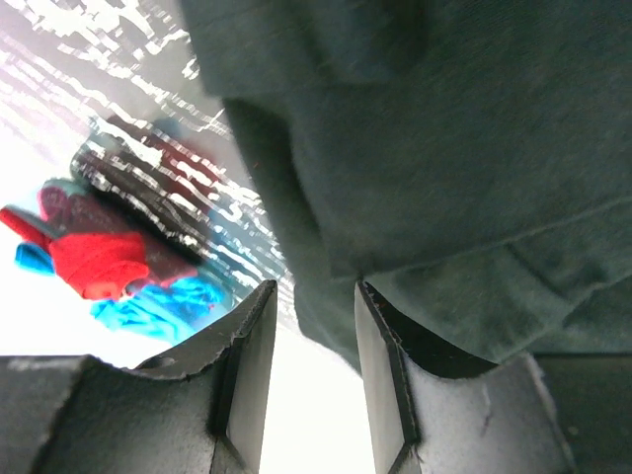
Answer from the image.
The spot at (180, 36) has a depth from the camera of 0.163m.
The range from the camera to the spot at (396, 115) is 0.100m.
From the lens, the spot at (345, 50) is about 0.083m away.
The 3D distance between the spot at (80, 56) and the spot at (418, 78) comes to 0.227m.
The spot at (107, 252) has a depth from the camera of 0.395m.
